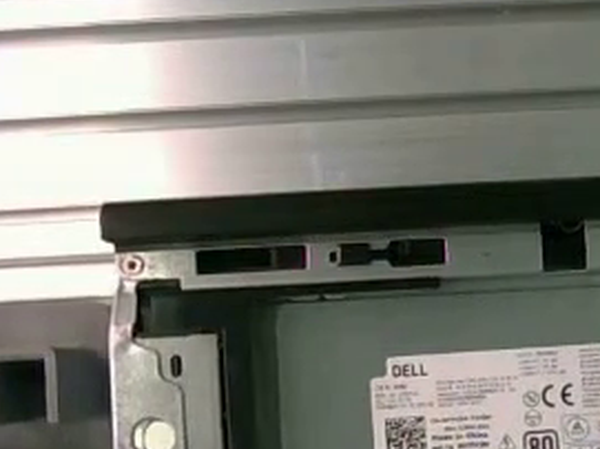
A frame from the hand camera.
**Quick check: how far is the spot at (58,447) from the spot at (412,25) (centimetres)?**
23.8

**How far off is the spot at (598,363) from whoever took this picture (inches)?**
8.3

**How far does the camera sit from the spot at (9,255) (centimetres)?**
39.8

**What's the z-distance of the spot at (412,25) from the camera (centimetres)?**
39.4

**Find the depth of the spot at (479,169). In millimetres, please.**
382

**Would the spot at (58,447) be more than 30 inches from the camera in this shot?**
No.

